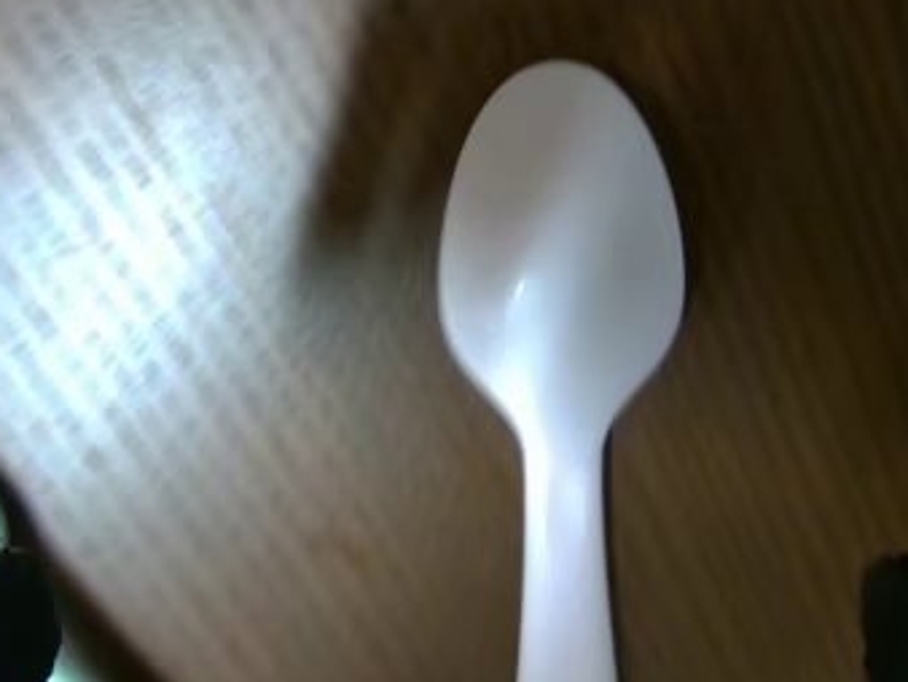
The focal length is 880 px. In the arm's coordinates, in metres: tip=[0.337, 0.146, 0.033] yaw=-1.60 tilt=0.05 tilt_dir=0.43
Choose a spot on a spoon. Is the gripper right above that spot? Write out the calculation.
Spoon: pixel (562, 259)
Where the gripper would land: (448, 393)
Error right in the image ≈ 0.016 m
Error up in the image ≈ 0.023 m
Image right, in the arm's axes = (cos(yaw), sin(yaw)) = (cos(-1.60), sin(-1.60)) = (-0.029, -1.000)
Image up, in the arm's axes = (-sin(yaw), cos(yaw)) = (1.000, -0.029)
Move = error right × image right + error up × image up = 0.016 × (-0.029, -1.000) + 0.023 × (1.000, -0.029) = (0.023, -0.017) m
New position = tip + move = (0.337, 0.146) + (0.023, -0.017) = (0.360, 0.129) m
Distance to move = √(0.023² + (-0.017)²) = 0.029 m
Lined up (within 0.02 m)? 0.029 ≥ 0.02, so no
